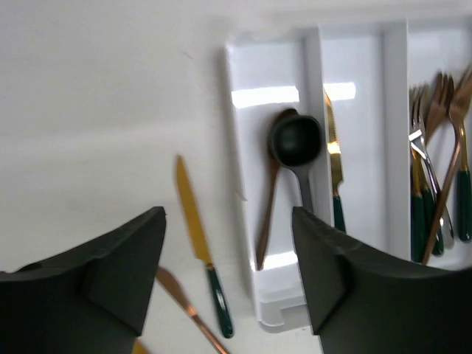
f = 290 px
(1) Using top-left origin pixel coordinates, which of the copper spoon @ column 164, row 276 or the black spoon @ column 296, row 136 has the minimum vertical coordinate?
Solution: The black spoon
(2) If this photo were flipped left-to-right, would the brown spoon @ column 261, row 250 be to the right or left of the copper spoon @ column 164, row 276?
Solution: Left
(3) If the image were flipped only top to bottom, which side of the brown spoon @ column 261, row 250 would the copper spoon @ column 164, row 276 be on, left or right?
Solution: Left
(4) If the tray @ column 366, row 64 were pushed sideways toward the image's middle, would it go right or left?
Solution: Left
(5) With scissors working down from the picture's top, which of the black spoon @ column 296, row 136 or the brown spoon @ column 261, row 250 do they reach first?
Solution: The black spoon
